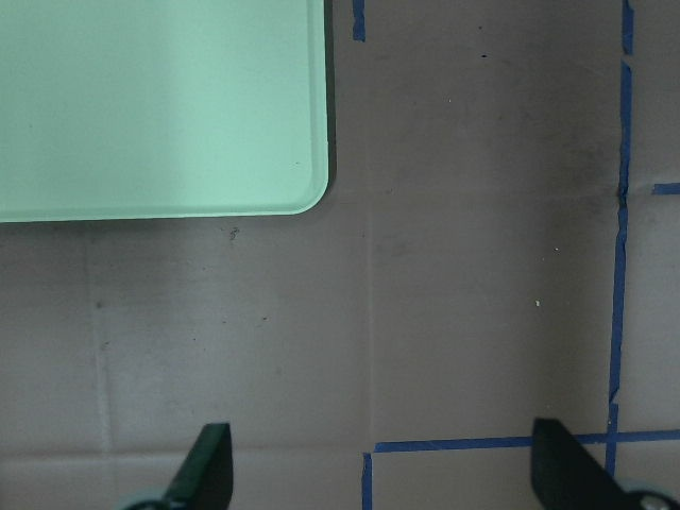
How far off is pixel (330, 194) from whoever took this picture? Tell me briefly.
From the lens, pixel (330, 194) is about 17.4 inches away.
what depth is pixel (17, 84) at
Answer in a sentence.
Seen from the camera, pixel (17, 84) lies at a depth of 16.5 inches.
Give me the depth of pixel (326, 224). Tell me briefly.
The depth of pixel (326, 224) is 17.5 inches.
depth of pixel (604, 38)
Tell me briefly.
Pixel (604, 38) appears at a camera distance of 17.1 inches.
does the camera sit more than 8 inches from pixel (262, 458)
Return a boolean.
True
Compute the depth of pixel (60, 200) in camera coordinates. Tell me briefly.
The camera's distance to pixel (60, 200) comes out to 17.1 inches.
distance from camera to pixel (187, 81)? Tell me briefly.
The camera's distance to pixel (187, 81) comes out to 16.8 inches.
